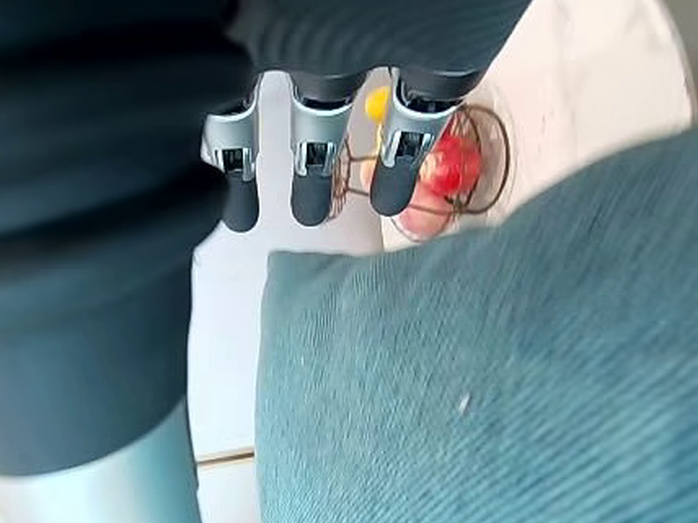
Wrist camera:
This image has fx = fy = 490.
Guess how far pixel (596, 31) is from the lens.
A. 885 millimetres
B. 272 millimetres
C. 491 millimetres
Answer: C
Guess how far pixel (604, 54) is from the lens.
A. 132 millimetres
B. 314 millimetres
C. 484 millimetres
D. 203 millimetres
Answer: C
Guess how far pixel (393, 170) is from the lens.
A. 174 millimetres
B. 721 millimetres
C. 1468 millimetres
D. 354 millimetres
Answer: A
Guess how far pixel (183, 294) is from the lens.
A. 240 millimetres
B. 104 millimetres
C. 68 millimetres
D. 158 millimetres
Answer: C
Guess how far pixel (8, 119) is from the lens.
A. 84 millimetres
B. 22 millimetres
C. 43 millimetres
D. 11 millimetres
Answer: C
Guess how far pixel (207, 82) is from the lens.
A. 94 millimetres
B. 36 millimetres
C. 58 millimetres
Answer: C
